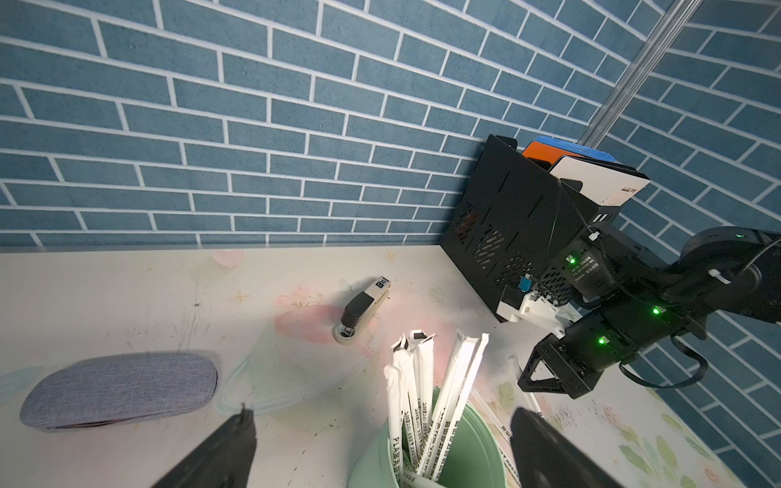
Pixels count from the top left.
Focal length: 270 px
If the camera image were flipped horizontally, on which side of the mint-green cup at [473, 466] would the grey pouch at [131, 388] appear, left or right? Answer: Right.
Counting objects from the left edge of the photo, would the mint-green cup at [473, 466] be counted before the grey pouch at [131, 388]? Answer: No.
